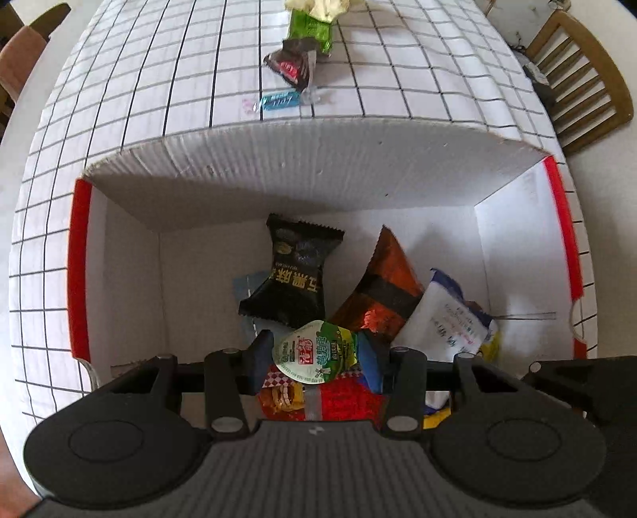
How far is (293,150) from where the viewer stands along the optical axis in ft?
0.476

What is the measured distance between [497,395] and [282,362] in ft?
0.345

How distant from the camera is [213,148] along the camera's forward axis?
13.2cm

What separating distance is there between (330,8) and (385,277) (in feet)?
0.912

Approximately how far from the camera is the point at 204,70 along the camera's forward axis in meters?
0.252

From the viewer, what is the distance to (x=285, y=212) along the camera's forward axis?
21.8cm

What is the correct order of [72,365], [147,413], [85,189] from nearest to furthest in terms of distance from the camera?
[147,413] → [85,189] → [72,365]

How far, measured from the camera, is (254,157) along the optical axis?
147mm

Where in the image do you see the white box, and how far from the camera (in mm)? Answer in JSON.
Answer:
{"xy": [303, 171], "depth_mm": 168}

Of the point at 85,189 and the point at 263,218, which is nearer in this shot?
the point at 85,189

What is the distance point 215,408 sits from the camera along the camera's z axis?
0.214ft

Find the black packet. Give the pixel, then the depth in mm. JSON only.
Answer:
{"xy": [293, 279], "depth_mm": 181}

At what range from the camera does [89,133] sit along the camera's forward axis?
0.231 m

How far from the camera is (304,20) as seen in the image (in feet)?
0.818

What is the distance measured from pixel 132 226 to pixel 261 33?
26.8cm

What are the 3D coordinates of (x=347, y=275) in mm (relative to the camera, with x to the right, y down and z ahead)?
(23, 8, 224)

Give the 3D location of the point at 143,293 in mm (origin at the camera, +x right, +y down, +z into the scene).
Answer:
(-118, 20, 180)

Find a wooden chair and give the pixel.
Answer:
[589,76]

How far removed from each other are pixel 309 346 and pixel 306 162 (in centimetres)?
9.7
